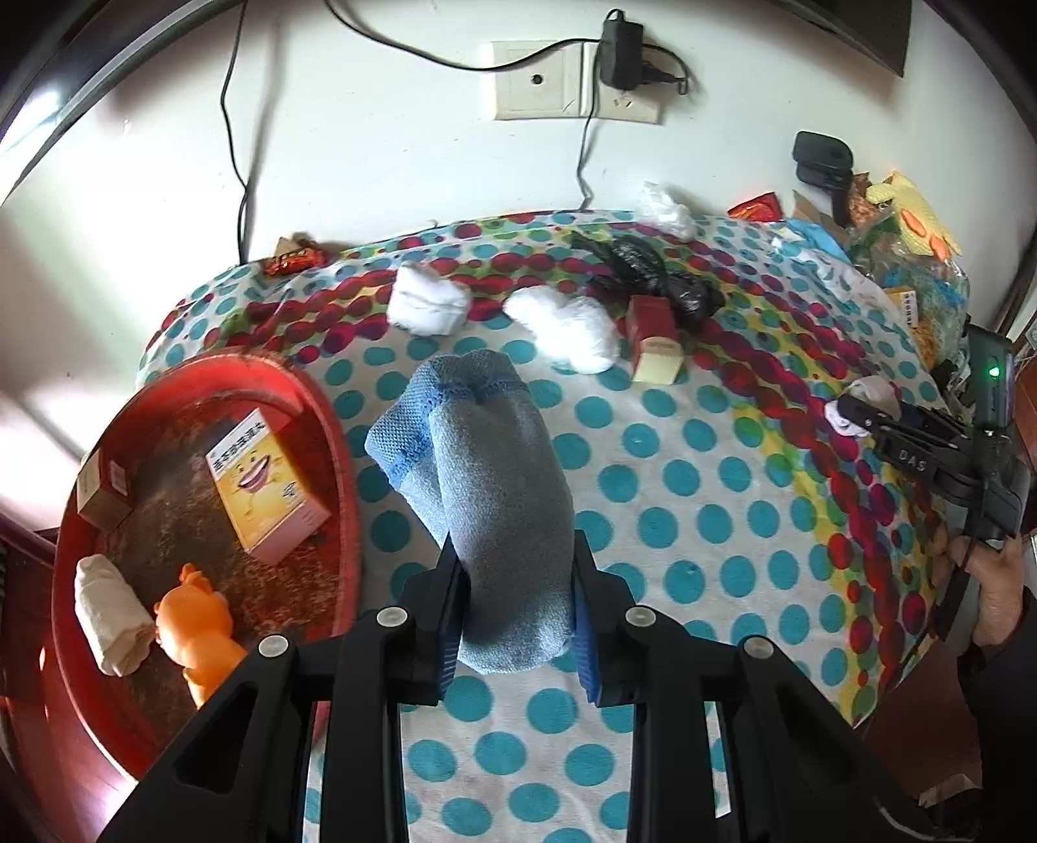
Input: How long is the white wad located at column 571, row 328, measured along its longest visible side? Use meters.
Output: 0.078 meters
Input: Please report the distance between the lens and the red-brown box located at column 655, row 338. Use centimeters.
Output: 24.8 centimeters
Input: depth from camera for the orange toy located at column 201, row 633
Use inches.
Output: 5.6 inches
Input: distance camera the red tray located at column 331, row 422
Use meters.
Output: 0.205 meters
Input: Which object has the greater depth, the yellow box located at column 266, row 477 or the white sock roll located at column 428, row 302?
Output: The white sock roll
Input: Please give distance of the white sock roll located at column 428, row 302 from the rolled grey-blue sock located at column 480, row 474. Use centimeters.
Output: 18.9 centimeters
